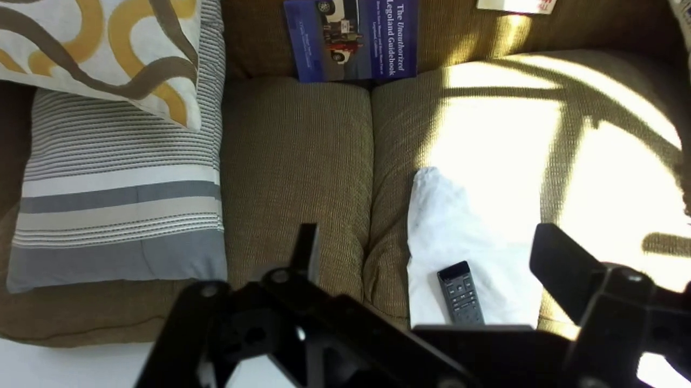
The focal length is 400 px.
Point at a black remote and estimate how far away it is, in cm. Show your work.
Location: (454, 276)
Edge pixels: (446, 300), (476, 292)
Apparent size = √((476 - 446)² + (300 - 292)²) = 31 px
Real size ≈ 4.5 cm
Depth = focal length × real size / apparent size = 400 × 4.5 / 31 = 58.1 cm
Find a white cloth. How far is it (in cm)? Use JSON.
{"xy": [466, 228], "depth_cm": 55.7}
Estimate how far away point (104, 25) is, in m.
0.399
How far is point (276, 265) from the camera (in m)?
0.591
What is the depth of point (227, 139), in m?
0.689
